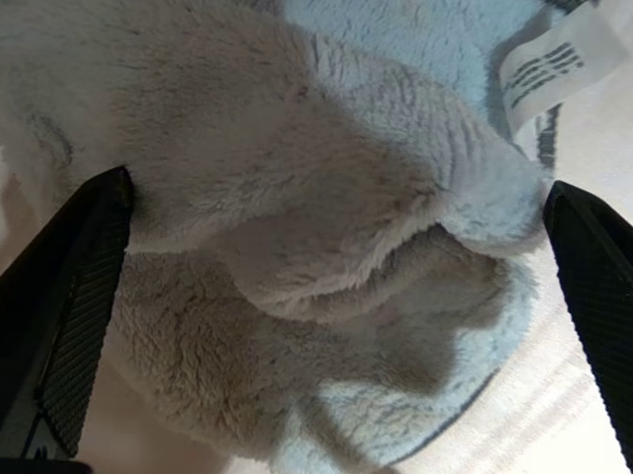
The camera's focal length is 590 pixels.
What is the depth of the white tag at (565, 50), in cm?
14.9
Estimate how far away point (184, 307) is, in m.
0.148
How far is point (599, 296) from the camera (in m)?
0.100
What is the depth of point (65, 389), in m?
0.085
